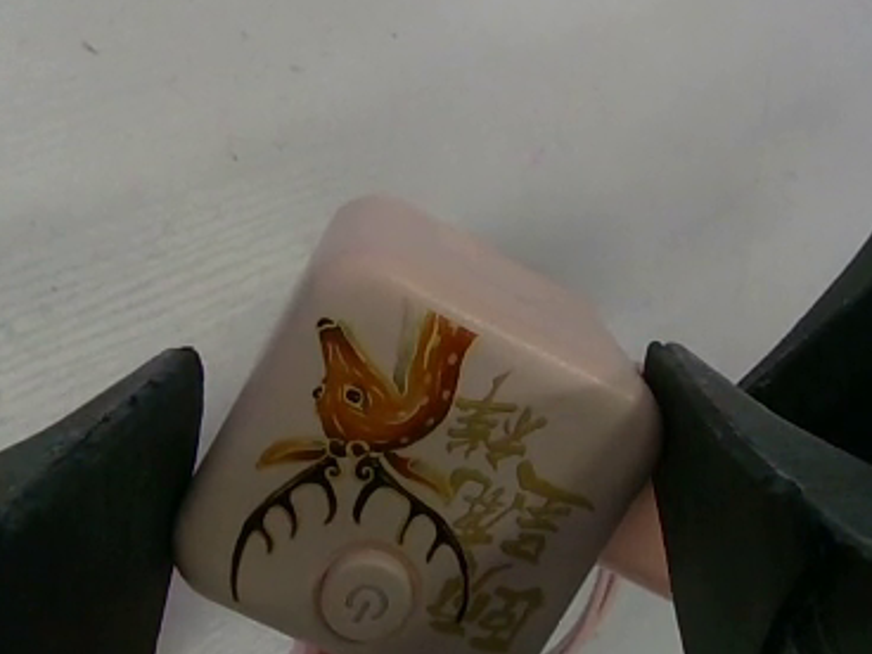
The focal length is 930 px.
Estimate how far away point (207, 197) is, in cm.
28.6
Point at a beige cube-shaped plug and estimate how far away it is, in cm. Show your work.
Location: (425, 465)
Endpoints: (254, 371), (599, 556)
Apparent size = √((599 - 254)² + (556 - 371)²) = 391 px
Actual size ≈ 5.4 cm
Distance from the camera = focal length × actual size / apparent size = 930 × 5.4 / 391 = 12.8 cm
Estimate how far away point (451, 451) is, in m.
0.12
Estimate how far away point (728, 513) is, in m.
0.11
